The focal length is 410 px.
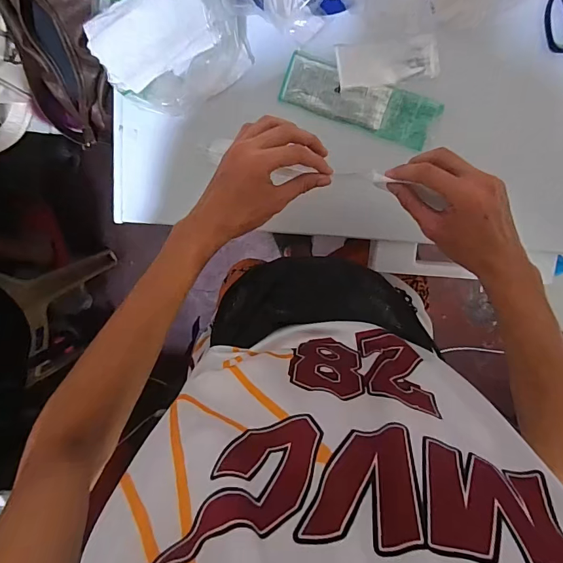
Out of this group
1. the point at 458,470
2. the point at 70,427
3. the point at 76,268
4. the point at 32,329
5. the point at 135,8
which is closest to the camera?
the point at 458,470

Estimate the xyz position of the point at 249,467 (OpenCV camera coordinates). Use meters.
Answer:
(-0.018, 0.107, 0.251)

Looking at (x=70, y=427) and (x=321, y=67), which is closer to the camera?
(x=70, y=427)

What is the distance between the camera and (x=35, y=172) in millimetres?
1350

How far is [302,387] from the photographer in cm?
31.3

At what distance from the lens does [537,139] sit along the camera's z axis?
1.666ft

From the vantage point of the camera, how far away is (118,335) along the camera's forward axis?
0.40 m

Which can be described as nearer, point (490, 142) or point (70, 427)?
point (70, 427)

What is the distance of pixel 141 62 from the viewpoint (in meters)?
0.44

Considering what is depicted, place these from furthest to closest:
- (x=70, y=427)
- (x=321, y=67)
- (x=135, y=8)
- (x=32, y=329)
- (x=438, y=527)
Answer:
(x=32, y=329) → (x=321, y=67) → (x=135, y=8) → (x=70, y=427) → (x=438, y=527)

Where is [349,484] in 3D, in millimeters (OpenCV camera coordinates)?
(37, 107, 230)

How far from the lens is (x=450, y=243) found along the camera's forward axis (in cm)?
40.0

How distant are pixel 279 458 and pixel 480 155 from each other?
459 millimetres

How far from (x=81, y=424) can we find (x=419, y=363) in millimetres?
289

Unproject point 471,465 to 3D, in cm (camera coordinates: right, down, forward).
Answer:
(11.7, 11.2, 26.1)

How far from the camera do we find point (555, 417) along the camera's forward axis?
14.60 inches

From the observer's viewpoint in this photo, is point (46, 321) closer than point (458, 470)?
No

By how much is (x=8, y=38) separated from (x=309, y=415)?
0.58m

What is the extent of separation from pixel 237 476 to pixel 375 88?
1.472 ft

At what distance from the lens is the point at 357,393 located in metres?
0.32

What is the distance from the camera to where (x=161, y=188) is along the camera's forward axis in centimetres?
54.3

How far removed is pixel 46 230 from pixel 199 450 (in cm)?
134.3

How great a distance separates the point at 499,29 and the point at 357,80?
0.17 meters
